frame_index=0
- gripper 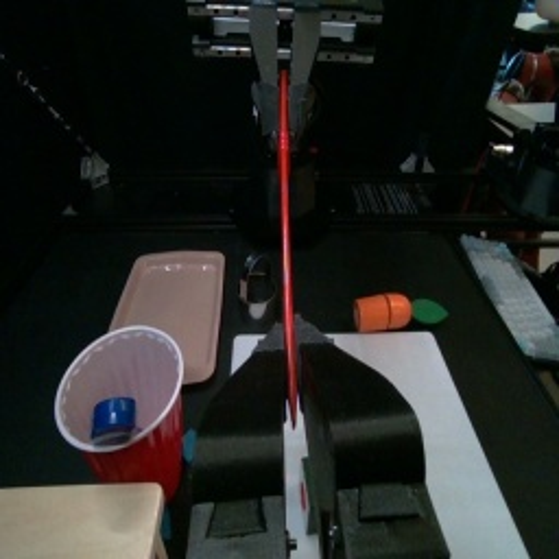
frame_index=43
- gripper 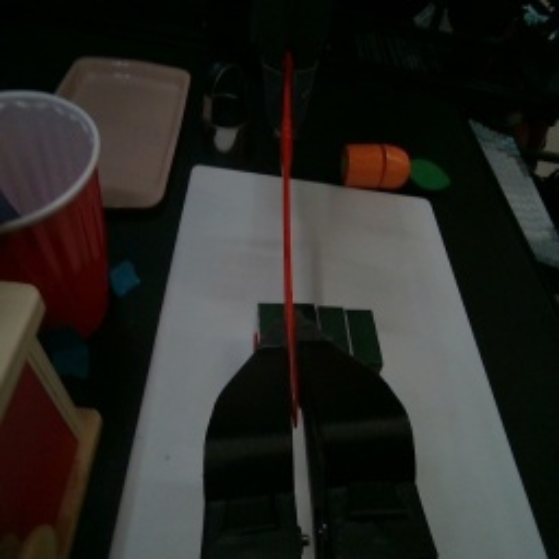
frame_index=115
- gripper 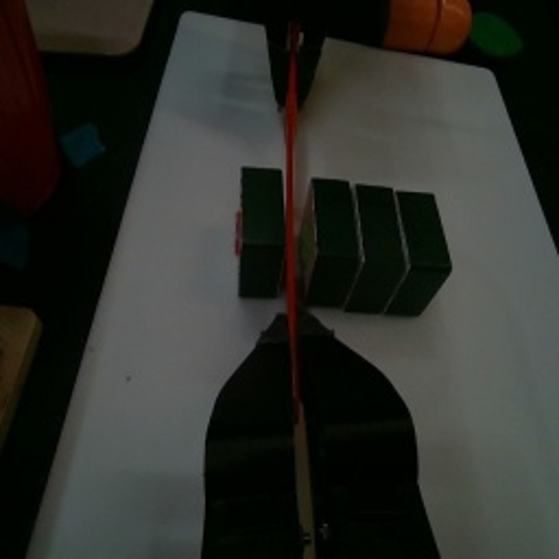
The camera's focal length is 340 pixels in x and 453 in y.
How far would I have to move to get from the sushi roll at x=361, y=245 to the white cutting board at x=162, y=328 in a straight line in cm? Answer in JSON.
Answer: {"result_cm": 9.9}
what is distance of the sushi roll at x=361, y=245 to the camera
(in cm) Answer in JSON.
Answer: {"result_cm": 15.3}
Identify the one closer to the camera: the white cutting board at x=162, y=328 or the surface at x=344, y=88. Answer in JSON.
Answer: {"result": "white cutting board at x=162, y=328"}
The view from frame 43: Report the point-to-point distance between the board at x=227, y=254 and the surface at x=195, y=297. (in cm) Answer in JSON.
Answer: {"result_cm": 4.7}
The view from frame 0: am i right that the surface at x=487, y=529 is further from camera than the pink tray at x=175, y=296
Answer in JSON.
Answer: {"result": false}
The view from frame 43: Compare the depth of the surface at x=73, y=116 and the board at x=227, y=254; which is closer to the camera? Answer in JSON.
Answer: {"result": "surface at x=73, y=116"}
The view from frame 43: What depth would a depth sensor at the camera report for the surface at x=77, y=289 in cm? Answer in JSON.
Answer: {"result_cm": 21.0}
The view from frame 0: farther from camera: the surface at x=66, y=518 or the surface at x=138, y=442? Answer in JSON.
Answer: {"result": "surface at x=138, y=442"}
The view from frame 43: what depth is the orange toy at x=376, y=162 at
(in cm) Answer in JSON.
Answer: {"result_cm": 37.4}
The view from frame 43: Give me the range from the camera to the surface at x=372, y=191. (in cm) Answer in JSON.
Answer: {"result_cm": 39.3}
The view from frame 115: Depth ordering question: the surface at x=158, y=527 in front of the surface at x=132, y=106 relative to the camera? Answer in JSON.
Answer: {"result": true}
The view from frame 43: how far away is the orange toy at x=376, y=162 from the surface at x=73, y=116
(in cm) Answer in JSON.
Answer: {"result_cm": 28.8}
